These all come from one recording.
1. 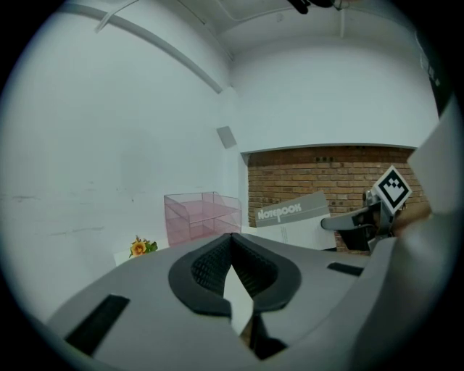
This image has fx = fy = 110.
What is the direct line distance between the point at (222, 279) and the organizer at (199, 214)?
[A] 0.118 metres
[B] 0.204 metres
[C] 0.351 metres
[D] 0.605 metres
D
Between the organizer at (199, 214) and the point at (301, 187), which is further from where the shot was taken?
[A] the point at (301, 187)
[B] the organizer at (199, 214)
A
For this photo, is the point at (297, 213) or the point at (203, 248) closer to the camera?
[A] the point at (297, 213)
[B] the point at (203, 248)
B
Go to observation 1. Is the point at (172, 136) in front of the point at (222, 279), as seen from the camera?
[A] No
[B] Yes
A
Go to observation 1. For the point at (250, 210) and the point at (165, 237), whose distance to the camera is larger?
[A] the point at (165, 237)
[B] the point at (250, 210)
B
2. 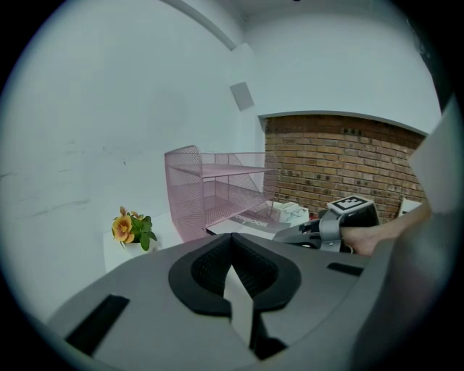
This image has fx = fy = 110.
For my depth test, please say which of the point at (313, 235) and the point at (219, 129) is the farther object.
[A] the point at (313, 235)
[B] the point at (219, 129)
B
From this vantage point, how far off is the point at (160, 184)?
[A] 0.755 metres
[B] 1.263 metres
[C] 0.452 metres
C
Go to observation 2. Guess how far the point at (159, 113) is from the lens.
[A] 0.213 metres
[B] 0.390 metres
B
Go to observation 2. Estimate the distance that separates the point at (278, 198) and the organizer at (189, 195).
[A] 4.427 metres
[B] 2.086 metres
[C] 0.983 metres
C
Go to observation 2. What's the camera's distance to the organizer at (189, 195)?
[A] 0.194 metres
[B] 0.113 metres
A
